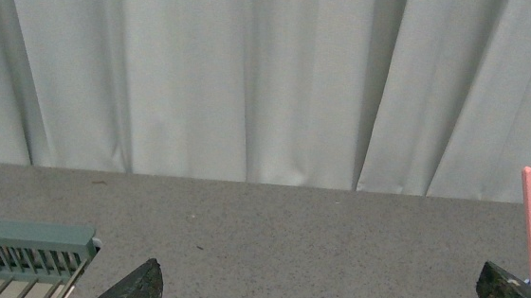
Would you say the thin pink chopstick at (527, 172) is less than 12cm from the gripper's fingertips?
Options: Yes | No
No
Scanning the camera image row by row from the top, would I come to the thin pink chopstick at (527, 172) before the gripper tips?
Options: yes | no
yes
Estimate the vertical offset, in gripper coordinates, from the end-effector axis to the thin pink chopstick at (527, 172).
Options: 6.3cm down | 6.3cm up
6.3cm down
